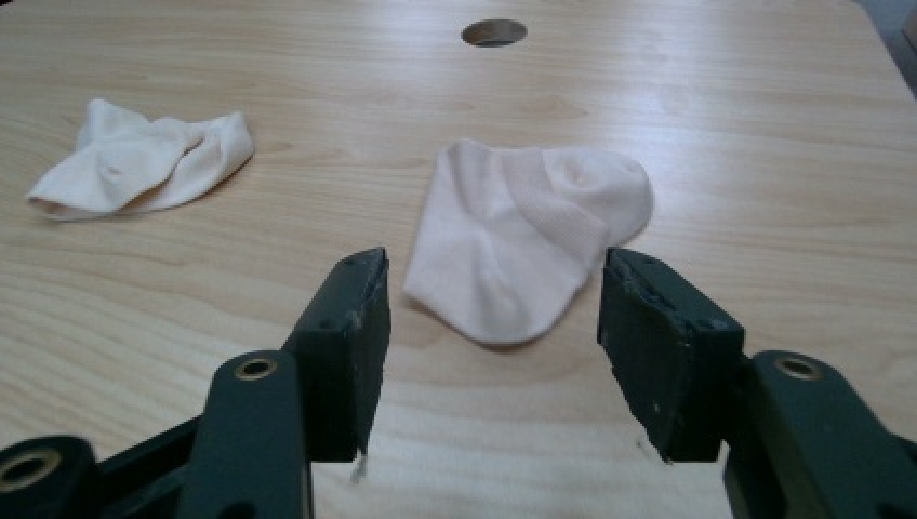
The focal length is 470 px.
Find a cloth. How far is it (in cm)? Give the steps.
Pixel: (141, 167)
Endpoints: (63, 160), (245, 160)
Size in the image = 245 − 63 = 182 px
Physical size ≈ 9.8 cm
Depth = focal length × physical size ÷ size in the image = 470 × 9.8 ÷ 182 = 25.3 cm
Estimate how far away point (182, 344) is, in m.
0.189
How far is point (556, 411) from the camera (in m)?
0.157
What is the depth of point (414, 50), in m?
0.347
